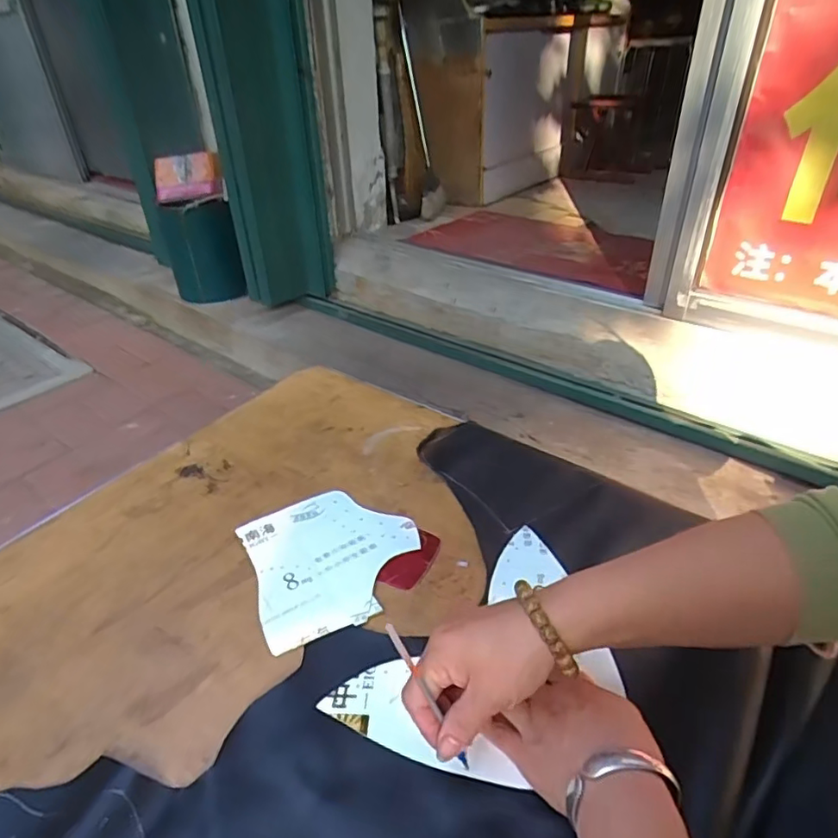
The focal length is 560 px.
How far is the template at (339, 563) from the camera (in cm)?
51.7
